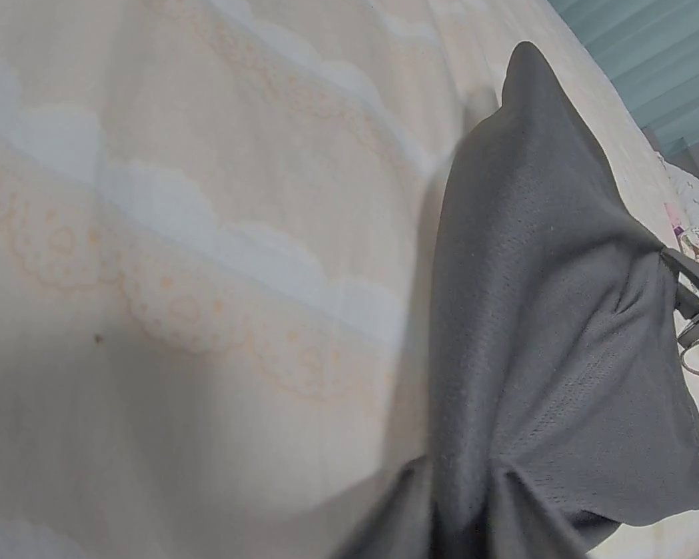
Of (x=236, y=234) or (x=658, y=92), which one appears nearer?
(x=236, y=234)

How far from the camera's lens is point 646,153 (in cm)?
75.1

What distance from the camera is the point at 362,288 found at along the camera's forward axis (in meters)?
0.092

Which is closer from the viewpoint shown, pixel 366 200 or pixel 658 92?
pixel 366 200

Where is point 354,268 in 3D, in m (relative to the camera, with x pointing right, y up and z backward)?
(0.001, 0.003, -0.092)

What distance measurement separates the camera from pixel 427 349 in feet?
0.313

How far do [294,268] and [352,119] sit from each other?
0.189ft

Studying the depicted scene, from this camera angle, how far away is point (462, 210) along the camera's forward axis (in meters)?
0.103

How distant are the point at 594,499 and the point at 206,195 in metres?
0.168

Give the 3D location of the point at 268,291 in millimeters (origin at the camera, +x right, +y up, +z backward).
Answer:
(-18, -3, -80)

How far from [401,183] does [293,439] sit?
8.2 cm

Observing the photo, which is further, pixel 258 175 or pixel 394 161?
pixel 394 161

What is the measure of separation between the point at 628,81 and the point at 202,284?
190.4 cm

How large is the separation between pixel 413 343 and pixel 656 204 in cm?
73.1

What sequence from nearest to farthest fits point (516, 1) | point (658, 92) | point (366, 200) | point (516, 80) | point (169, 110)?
point (169, 110)
point (366, 200)
point (516, 80)
point (516, 1)
point (658, 92)

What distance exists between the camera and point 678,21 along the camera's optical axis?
794 mm

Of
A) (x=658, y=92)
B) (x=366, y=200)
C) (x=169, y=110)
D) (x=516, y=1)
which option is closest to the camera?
(x=169, y=110)

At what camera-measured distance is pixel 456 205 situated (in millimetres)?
105

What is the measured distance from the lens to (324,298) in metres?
0.085

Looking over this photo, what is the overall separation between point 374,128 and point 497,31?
228mm

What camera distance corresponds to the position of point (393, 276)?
0.318ft

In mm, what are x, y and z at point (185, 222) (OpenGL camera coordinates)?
(-36, 12, -75)

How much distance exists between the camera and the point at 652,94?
110.3 centimetres
